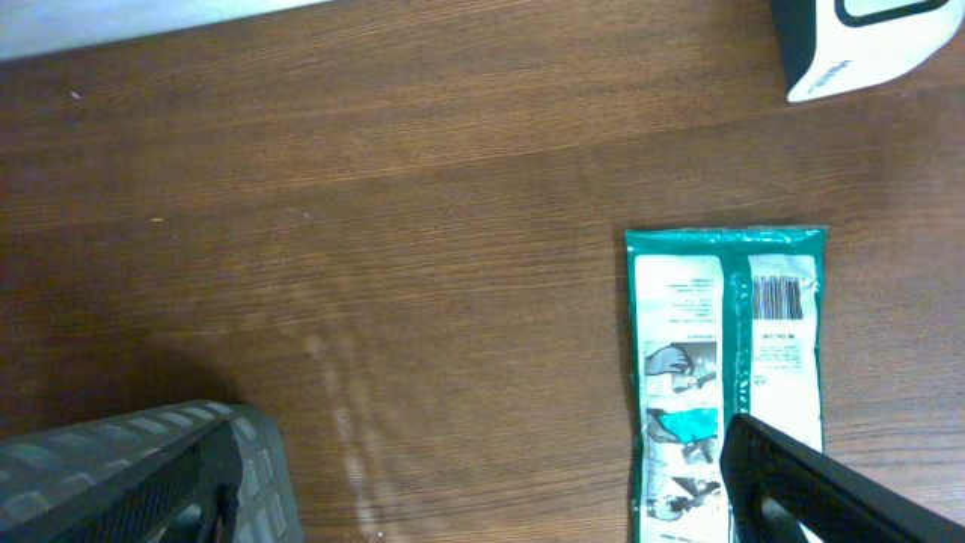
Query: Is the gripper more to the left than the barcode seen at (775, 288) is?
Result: Yes
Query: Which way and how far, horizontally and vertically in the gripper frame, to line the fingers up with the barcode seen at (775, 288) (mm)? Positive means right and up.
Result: (207, -91)
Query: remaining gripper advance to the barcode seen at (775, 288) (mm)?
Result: 236
